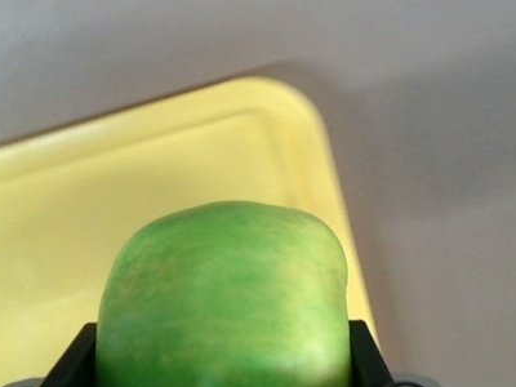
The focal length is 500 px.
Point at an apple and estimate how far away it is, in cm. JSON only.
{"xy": [222, 345], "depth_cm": 11.5}
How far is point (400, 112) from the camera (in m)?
0.27
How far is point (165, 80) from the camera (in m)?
0.27
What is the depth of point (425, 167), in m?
0.28
